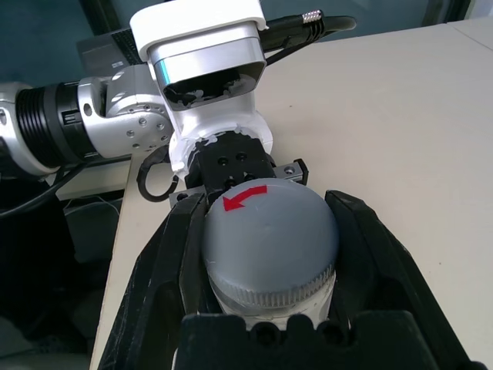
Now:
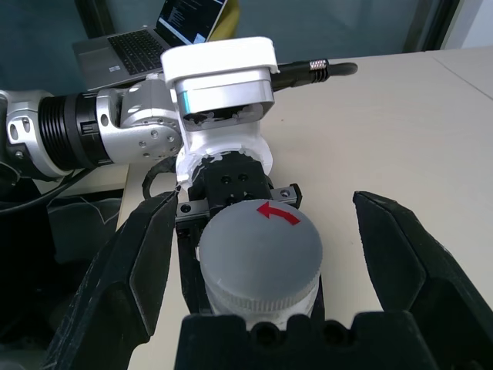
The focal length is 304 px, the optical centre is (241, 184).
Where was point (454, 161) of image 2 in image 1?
[483, 138]
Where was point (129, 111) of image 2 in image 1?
[113, 99]
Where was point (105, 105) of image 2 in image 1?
[87, 94]
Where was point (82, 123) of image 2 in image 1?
[63, 113]
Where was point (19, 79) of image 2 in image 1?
[32, 83]
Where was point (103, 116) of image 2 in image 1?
[86, 105]
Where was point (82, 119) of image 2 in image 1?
[64, 109]
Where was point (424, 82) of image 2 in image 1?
[446, 54]
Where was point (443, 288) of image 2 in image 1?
on the gripper
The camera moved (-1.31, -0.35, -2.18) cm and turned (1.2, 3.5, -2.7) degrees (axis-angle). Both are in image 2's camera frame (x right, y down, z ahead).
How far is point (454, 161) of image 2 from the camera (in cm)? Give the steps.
Same point in image 1: (483, 138)
Lens distortion: small
Corrected for the turn = (483, 138) rotated by (-1.2, -3.5, 2.7) degrees = (455, 157)
Shift in y = 157 - 161 = -4 px, too small to triangulate
Depth ≈ 39.8 cm
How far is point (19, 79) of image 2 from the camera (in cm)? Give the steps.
Same point in image 1: (32, 83)
Lens distortion: small
Corrected for the turn = (32, 83) rotated by (-1.2, -3.5, 2.7) degrees = (10, 75)
Shift in x = 10 - 19 = -9 px, too small to triangulate
Depth ≈ 101.2 cm
